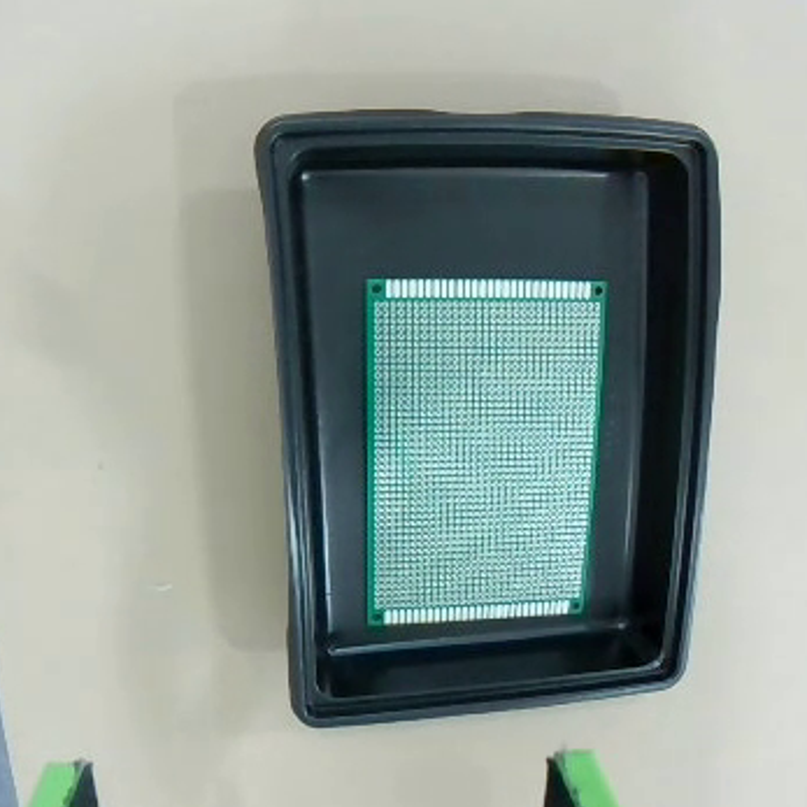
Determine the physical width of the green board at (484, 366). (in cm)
7.8 cm
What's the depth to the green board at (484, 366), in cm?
26.4 cm
